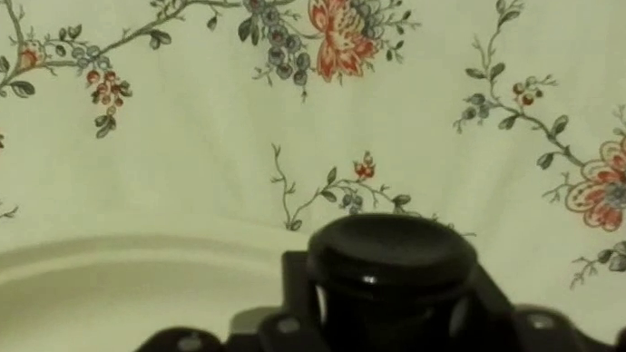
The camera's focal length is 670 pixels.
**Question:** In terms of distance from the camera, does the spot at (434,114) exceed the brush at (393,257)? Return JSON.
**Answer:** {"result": true}

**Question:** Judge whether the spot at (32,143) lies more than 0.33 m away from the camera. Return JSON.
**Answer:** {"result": false}

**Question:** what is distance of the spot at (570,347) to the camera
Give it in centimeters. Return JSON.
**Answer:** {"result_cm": 12.1}

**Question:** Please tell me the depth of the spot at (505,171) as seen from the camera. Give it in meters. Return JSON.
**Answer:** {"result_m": 0.248}

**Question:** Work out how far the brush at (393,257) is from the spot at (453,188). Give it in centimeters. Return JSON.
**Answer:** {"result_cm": 11.1}

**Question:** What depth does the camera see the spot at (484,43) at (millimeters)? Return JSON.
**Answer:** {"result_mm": 263}

